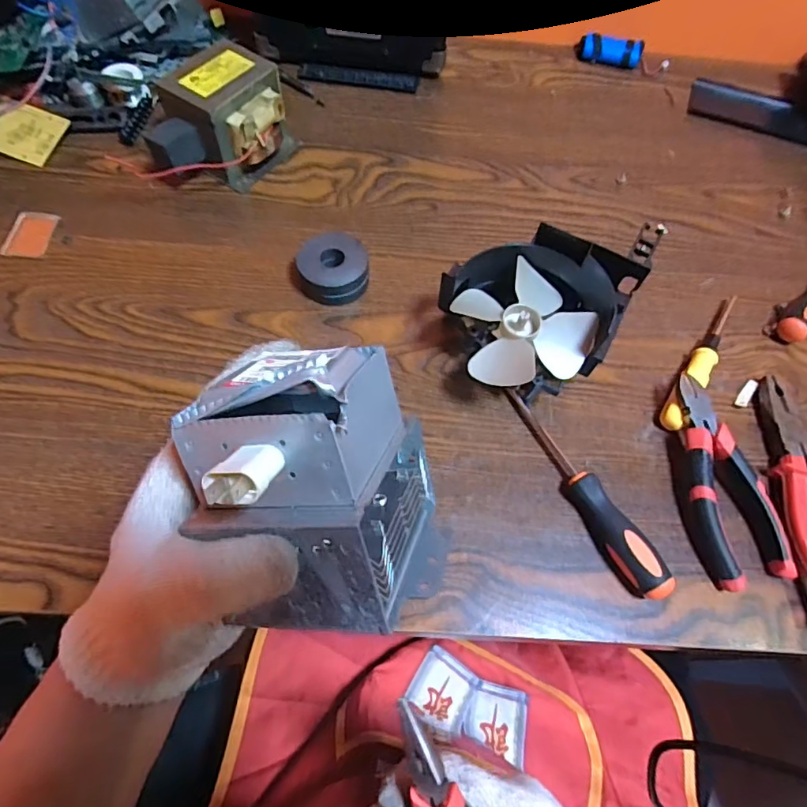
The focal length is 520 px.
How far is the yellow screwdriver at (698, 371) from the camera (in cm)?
45.5
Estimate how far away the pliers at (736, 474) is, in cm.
40.0
